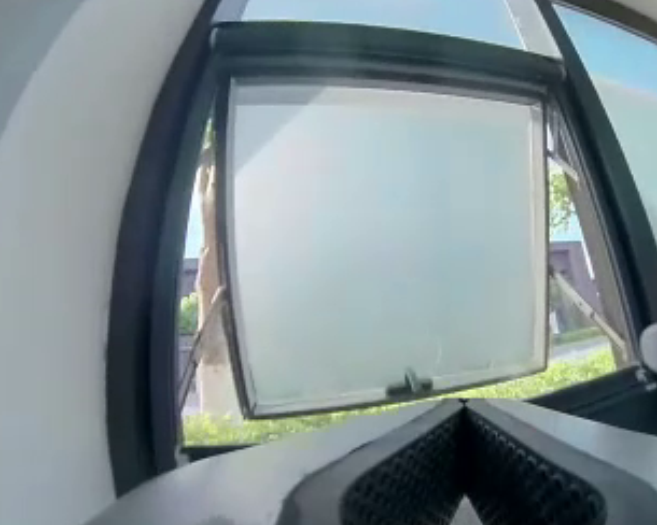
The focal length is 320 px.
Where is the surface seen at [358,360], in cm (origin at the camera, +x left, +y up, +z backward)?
(-6.5, -23.9, -79.6)

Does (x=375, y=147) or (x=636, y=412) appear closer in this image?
(x=636, y=412)

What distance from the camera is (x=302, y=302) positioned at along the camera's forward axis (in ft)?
2.577

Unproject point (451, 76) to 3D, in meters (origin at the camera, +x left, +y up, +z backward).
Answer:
(-0.260, 0.442, -0.658)

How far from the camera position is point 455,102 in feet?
2.413

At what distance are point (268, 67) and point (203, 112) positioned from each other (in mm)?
181

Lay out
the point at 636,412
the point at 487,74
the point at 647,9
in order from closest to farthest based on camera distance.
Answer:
the point at 636,412 < the point at 487,74 < the point at 647,9

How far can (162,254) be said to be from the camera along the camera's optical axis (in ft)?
1.718

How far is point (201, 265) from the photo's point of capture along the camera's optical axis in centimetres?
72.3

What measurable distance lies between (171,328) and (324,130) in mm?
520

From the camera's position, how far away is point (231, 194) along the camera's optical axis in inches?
29.89

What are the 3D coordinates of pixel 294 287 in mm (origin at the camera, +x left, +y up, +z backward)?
(79, -56, -783)

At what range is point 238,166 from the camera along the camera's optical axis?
764 millimetres

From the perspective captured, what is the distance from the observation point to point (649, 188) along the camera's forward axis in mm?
597

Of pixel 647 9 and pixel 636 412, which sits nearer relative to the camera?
pixel 636 412

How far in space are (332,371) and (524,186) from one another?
0.696 metres

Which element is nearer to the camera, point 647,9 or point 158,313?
point 158,313

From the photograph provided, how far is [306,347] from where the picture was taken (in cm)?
79.5

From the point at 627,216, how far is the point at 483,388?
1.867ft

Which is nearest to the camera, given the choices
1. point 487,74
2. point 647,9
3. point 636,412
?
point 636,412

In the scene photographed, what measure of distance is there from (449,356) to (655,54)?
1.659m

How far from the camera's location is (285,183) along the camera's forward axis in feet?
2.506

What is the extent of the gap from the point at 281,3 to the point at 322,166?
1.873ft
